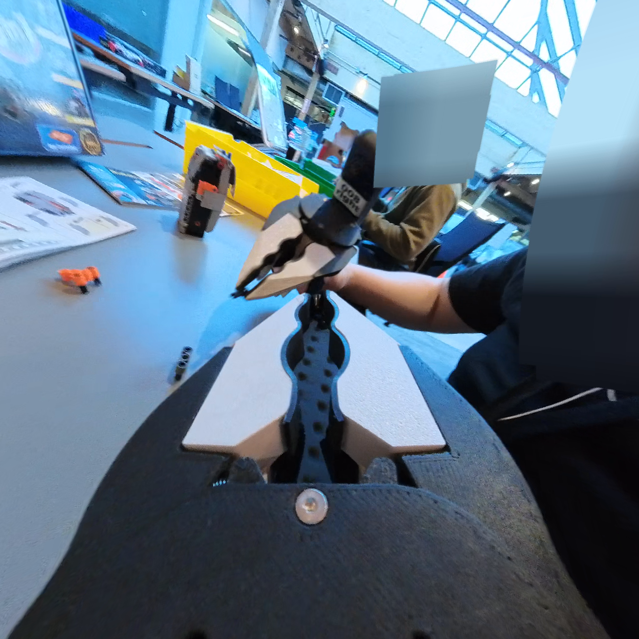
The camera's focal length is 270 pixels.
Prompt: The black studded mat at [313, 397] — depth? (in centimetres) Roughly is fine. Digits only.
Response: 23

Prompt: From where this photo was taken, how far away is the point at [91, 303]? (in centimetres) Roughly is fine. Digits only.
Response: 22

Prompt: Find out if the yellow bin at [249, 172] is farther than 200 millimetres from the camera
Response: Yes

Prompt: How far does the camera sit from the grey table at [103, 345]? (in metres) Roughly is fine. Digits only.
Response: 0.20

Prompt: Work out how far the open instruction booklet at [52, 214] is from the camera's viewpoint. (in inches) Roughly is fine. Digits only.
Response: 11

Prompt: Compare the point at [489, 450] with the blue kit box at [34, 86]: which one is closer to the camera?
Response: point at [489, 450]

